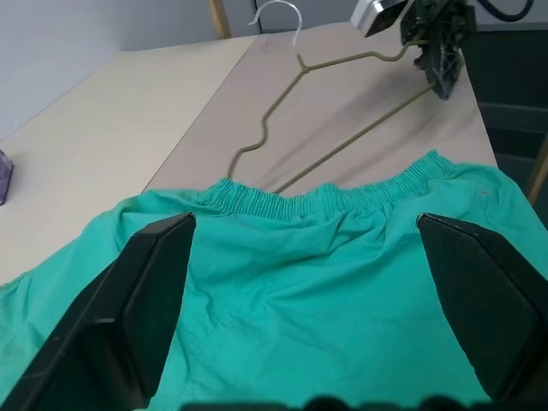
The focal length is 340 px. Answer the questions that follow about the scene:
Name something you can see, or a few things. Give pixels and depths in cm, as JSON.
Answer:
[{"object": "elastic waistband", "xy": [325, 195], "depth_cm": 30.2}]

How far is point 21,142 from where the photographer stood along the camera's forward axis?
23.10 inches

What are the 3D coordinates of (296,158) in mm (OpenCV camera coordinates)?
(28, -55, 381)

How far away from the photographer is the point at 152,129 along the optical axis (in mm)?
512

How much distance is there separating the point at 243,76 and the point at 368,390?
526 mm

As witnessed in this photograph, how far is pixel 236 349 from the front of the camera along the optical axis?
0.753 feet

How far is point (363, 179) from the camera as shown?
33.6 centimetres

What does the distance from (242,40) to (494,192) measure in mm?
636

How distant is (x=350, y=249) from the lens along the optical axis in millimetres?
266

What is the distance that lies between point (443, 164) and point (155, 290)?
0.287 m

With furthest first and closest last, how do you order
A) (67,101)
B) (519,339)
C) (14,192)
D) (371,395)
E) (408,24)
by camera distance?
(67,101)
(14,192)
(408,24)
(371,395)
(519,339)

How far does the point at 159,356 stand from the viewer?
7.5 cm

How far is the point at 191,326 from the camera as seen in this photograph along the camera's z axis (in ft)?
0.800

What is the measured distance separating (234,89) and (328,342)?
449 mm

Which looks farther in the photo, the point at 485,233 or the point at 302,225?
the point at 302,225

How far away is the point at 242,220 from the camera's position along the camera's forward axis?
0.297 m

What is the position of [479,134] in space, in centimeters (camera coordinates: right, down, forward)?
(22.0, -7.8, 34.8)

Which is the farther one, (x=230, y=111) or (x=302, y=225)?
(x=230, y=111)
